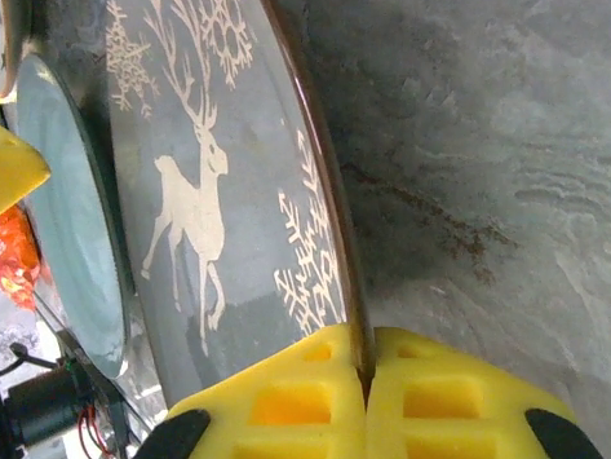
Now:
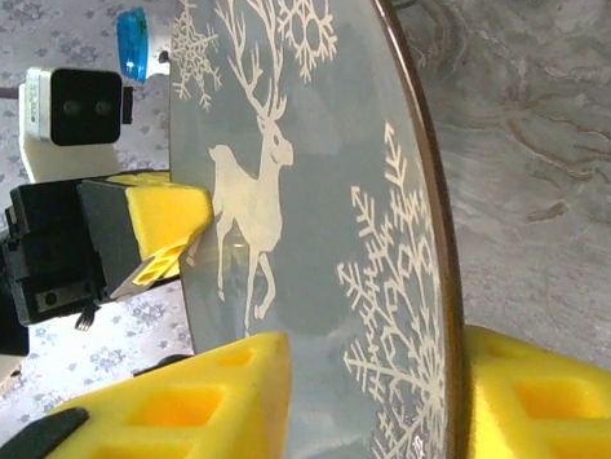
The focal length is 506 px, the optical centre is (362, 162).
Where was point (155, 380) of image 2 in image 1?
on the gripper
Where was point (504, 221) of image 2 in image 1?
hidden
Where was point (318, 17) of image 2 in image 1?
moved
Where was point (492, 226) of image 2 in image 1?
hidden
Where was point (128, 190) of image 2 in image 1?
moved
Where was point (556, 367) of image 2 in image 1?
on the gripper
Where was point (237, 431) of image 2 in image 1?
on the gripper
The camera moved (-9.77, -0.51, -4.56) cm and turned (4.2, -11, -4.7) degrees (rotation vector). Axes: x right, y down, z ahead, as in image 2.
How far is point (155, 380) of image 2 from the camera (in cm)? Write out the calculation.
Match in image 1: it moves with the camera, so can't triangulate
Depth by eye: about 7.2 cm
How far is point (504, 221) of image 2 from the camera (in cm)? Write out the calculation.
Match in image 1: hidden, so can't triangulate
Depth by eye: about 26.4 cm
